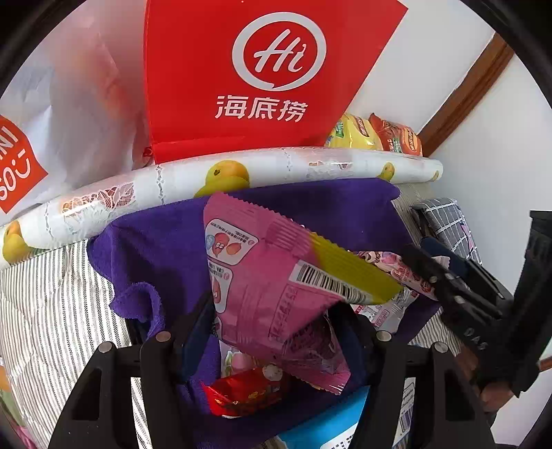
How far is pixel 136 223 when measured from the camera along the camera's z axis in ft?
0.50

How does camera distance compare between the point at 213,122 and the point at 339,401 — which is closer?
the point at 339,401

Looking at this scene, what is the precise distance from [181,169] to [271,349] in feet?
0.50

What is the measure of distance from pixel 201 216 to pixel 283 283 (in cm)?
12.9

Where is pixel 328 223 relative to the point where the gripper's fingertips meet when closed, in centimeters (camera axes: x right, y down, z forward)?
(6.7, -5.4, 11.8)

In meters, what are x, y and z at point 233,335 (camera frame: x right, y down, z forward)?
(-0.019, 0.045, 0.092)

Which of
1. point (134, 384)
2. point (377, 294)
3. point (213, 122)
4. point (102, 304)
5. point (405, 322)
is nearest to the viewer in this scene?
point (377, 294)

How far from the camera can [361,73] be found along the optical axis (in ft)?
0.52

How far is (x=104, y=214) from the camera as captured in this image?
13.7 centimetres

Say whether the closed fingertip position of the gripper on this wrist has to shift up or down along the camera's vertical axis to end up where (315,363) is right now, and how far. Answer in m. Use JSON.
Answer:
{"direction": "down", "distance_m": 0.031}

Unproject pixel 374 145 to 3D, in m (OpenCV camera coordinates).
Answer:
(0.185, -0.172, 0.327)

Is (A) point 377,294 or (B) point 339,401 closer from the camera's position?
(A) point 377,294

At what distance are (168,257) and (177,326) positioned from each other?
0.374 ft

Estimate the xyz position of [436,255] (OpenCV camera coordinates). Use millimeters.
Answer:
(162, 15, 163)

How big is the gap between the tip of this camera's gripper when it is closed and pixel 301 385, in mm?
94

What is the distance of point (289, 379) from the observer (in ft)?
0.45

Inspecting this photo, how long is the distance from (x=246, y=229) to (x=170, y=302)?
0.392ft

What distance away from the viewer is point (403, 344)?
0.207 feet

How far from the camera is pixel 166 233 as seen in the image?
0.570 ft

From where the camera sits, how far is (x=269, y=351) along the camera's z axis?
9.3 centimetres

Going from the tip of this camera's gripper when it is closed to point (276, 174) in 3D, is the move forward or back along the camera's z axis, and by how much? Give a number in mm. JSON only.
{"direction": "forward", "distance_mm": 70}

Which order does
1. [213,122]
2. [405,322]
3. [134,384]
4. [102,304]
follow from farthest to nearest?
[405,322] > [213,122] > [102,304] > [134,384]

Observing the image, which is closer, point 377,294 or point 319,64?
point 377,294

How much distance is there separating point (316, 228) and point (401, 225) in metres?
0.13

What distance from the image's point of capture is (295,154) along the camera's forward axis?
20.5cm

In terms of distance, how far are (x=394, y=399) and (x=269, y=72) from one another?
222 millimetres

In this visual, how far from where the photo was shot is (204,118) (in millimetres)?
171
